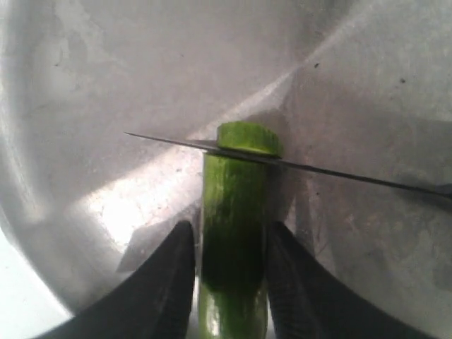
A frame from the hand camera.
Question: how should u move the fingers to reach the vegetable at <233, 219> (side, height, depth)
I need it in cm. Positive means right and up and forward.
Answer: (0.1, 1.4, -0.6)

